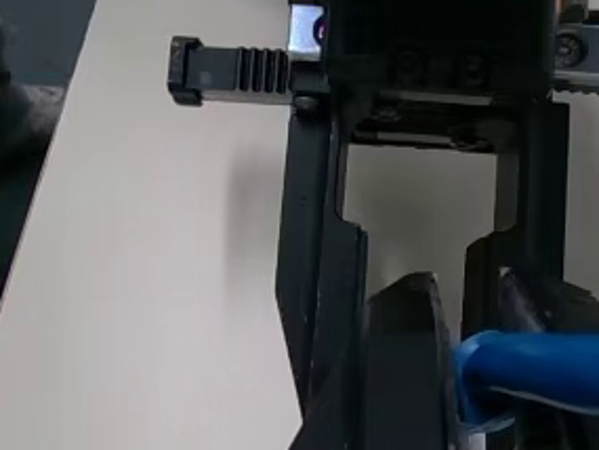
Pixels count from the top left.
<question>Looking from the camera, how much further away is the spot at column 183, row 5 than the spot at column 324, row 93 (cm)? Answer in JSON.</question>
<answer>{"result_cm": 10.6}</answer>
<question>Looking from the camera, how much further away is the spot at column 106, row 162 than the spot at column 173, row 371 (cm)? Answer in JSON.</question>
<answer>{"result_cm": 3.4}</answer>
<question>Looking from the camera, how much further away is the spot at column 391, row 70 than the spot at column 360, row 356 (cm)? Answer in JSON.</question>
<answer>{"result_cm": 4.8}</answer>
